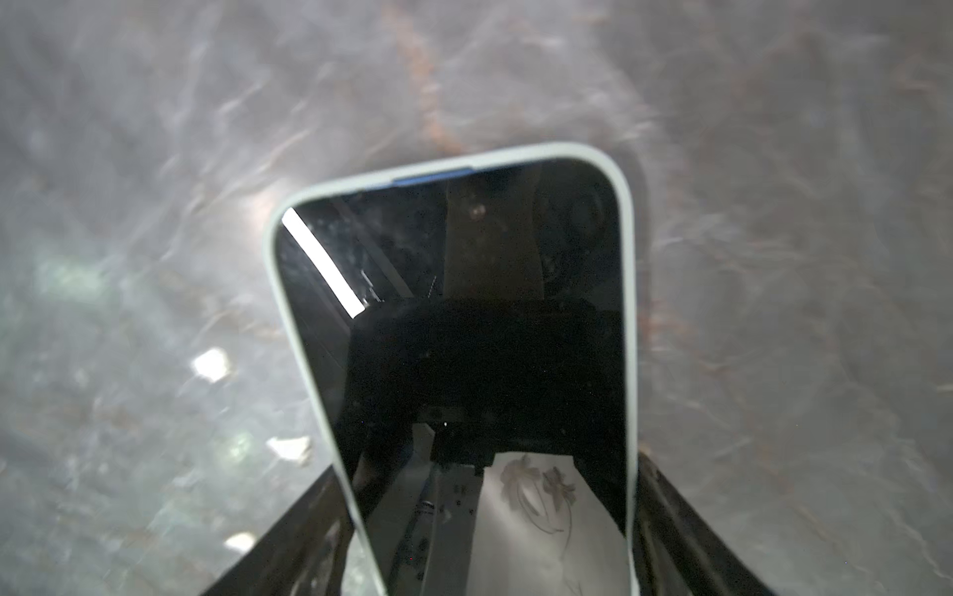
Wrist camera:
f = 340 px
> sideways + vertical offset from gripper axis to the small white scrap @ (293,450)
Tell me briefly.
0.054 metres left and 0.006 metres up.
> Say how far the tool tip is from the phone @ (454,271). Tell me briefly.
My estimate: 0.056 metres.
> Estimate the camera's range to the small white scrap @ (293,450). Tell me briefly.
About 0.095 metres from the camera.
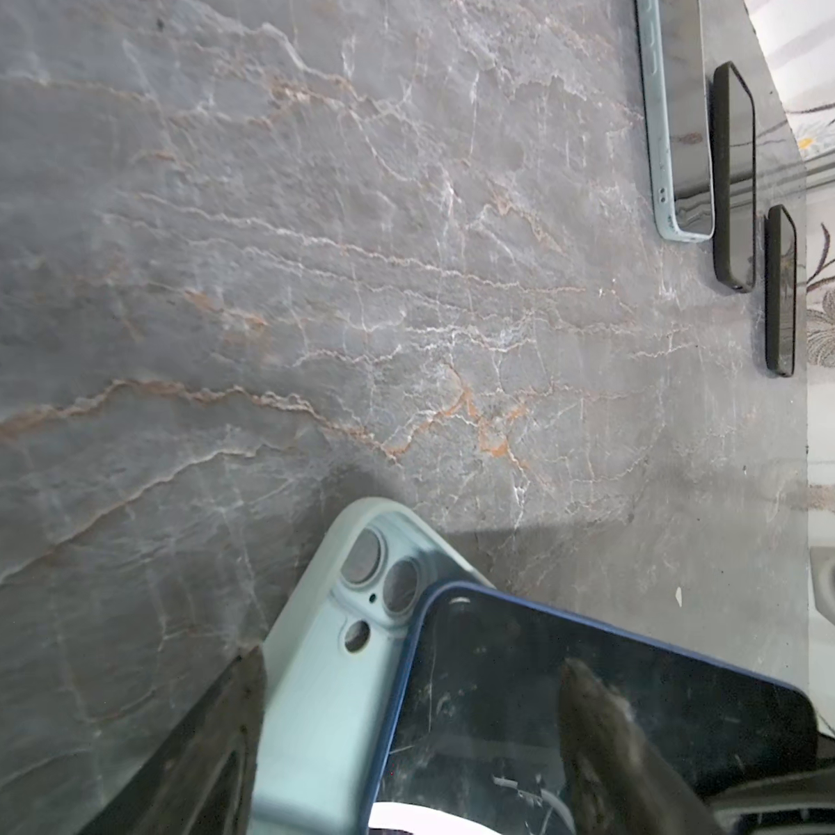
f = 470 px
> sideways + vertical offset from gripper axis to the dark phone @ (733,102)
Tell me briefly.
0.249 metres right and 0.125 metres up.
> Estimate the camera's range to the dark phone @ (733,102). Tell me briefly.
About 0.349 metres from the camera.
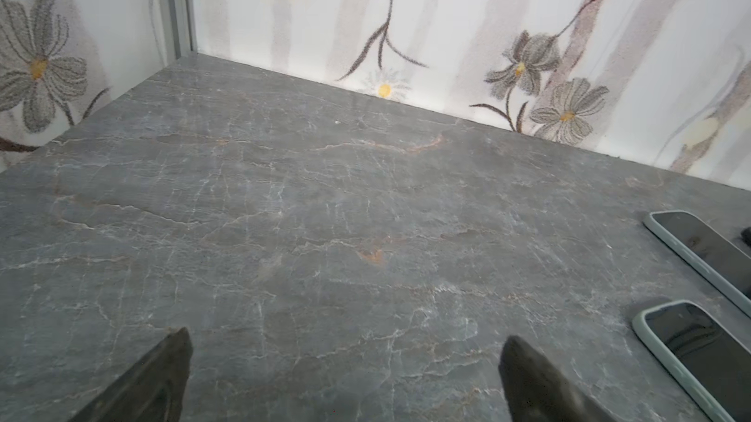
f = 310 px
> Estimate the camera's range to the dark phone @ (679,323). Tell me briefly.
About 0.239 metres from the camera.
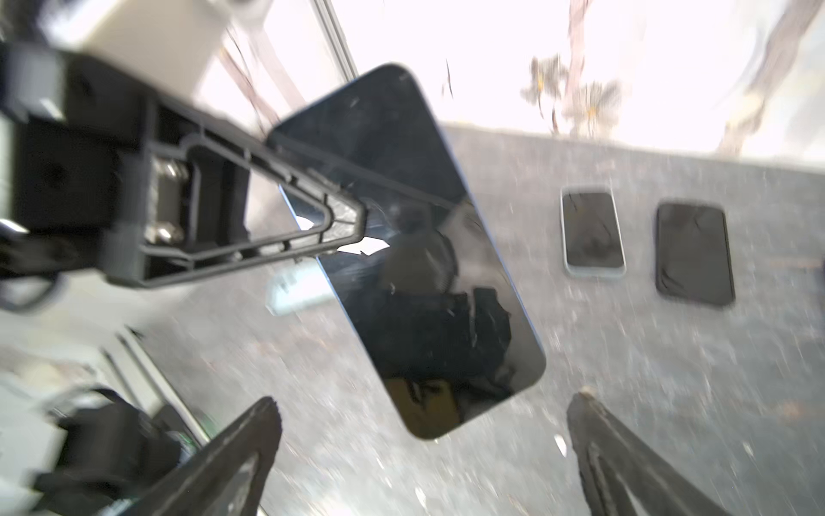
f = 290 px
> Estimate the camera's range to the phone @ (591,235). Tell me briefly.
About 0.429 metres from the camera.
